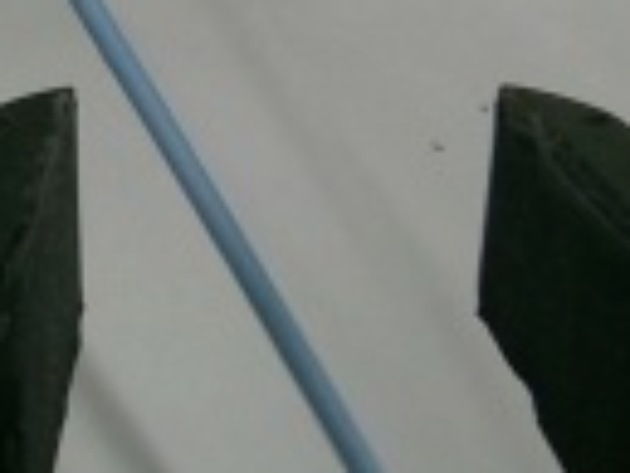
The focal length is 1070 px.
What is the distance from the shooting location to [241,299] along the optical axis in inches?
9.02

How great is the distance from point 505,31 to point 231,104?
0.076 metres

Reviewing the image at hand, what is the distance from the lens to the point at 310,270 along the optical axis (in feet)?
0.771

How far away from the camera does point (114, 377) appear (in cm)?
21.7

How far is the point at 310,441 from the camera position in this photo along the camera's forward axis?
0.216 metres

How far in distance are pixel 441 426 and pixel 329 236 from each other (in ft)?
0.155

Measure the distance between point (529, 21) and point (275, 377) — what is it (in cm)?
12.1

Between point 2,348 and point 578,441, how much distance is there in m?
0.046

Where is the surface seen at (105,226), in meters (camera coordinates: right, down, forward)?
(-0.047, -0.002, 0.234)

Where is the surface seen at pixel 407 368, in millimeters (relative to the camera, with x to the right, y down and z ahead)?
(18, 26, 227)

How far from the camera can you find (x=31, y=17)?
10.30 inches

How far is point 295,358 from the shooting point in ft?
0.729

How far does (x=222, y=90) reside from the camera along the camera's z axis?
0.844 feet

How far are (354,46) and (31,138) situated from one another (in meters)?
0.187

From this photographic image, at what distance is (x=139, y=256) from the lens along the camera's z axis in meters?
0.231

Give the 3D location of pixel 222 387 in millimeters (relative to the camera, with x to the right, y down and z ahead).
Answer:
(-19, 30, 219)

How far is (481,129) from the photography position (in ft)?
0.854

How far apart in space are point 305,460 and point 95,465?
0.133ft
